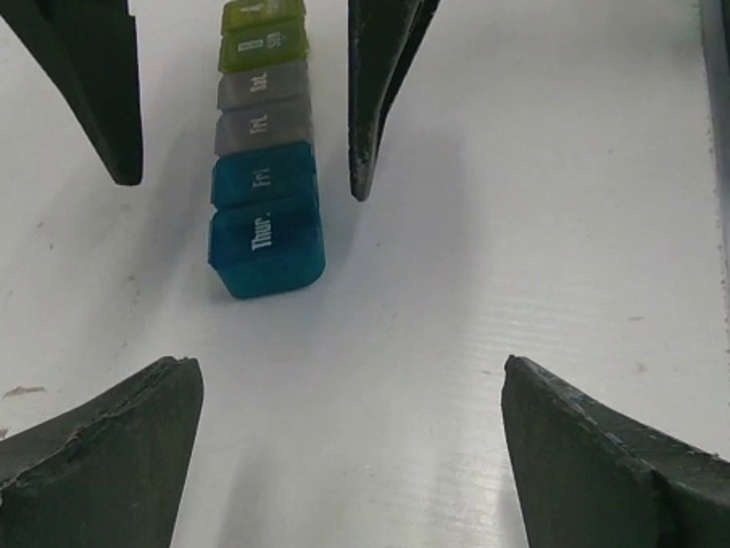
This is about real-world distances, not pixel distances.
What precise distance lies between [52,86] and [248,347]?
22.2 centimetres

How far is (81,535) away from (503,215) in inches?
7.38

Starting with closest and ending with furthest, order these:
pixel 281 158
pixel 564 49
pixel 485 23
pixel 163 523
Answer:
pixel 163 523
pixel 281 158
pixel 564 49
pixel 485 23

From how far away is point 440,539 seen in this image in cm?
17.2

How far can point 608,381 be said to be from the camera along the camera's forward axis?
0.193 metres

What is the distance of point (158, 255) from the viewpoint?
254mm

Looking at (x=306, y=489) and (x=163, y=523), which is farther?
(x=306, y=489)

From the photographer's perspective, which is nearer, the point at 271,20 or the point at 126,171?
the point at 126,171

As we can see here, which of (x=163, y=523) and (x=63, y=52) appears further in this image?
(x=63, y=52)

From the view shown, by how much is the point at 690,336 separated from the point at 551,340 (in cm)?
4.2

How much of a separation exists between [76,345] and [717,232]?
0.233m

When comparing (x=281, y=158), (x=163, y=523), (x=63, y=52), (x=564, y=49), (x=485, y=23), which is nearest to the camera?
(x=163, y=523)

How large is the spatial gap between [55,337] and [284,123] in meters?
0.122

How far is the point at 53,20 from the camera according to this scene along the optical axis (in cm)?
17.2

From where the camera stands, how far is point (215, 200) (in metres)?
0.234

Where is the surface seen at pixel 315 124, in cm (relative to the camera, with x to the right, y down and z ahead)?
(-2.3, -6.7, 28.8)

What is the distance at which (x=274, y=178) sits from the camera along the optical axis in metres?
0.236

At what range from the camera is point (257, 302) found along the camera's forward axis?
232 mm

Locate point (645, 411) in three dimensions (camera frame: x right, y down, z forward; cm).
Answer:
(8.2, 4.0, 18.5)

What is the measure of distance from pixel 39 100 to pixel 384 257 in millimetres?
226

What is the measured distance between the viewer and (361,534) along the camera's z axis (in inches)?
6.92

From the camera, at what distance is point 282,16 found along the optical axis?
301 millimetres

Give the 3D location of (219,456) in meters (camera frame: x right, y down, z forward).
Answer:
(-0.046, 0.058, 0.196)
